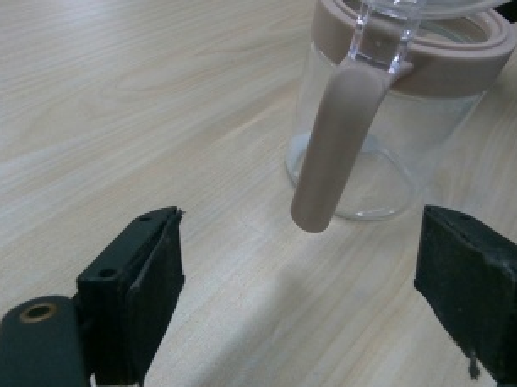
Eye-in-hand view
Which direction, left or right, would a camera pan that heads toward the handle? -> Right
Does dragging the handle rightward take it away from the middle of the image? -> Yes
